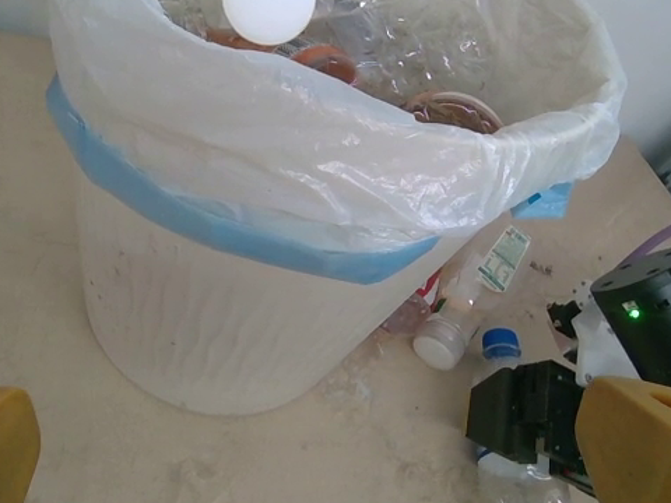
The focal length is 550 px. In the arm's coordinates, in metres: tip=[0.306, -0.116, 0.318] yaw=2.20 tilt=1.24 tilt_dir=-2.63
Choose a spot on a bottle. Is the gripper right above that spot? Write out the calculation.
Bottle: at (522, 498)
Going straight down, the gripper lands: below the image
Gap right in the image ≈ 0.269 m
Gap up in the image ≈ 0.082 m
Image right, in the arm's axes = (cos(yaw), sin(yaw)) = (cos(2.20), sin(2.20)) = (-0.589, 0.808)
Image up, in the arm's axes = (-sin(yaw), cos(yaw)) = (-0.808, -0.589)
Move = gap right · image right + gap up · image up = 0.269 · (-0.589, 0.808) + 0.082 · (-0.808, -0.589) = (-0.225, 0.169) m
Goal = tip + move = (0.306, -0.116) + (-0.225, 0.169) = (0.081, 0.053) m
Distance to move = √((-0.225)² + 0.169²) = 0.281 m
Lined up (within 0.02 m)? 0.281 ≥ 0.02, so no
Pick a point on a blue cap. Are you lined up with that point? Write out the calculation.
Blue cap: at (501, 340)
Going straight down, the gripper lands: below the image
Gap right in the image ≈ 0.268 m
Gap up in the image ≈ 0.202 m
Image right, in the arm's axes = (cos(yaw), sin(yaw)) = (cos(2.20), sin(2.20)) = (-0.589, 0.808)
Image up, in the arm's axes = (-sin(yaw), cos(yaw)) = (-0.808, -0.589)
Move = gap right · image right + gap up · image up = 0.268 · (-0.589, 0.808) + 0.202 · (-0.808, -0.589) = (-0.321, 0.098) m
Goal = tip + move = (0.306, -0.116) + (-0.321, 0.098) = (-0.015, -0.018) m
Distance to move = √((-0.321)² + 0.098²) = 0.336 m
Lined up (within 0.02 m)? 0.336 ≥ 0.02, so no
